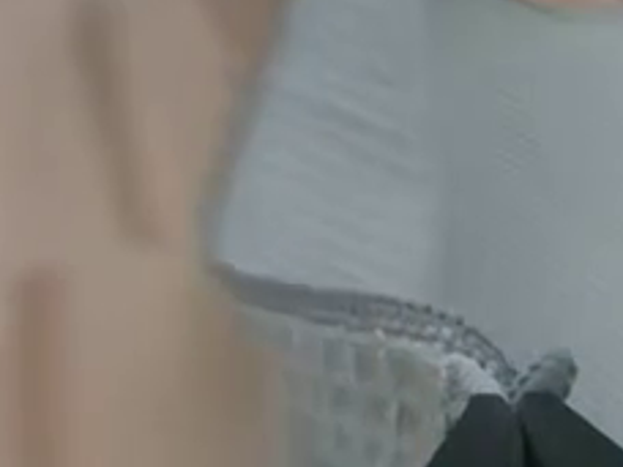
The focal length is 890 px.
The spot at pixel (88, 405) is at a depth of 248 millimeters.
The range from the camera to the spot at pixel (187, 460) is 231 millimeters.
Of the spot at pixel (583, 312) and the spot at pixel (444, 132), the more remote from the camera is the spot at pixel (444, 132).
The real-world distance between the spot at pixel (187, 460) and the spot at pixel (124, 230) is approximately 102 millimeters.
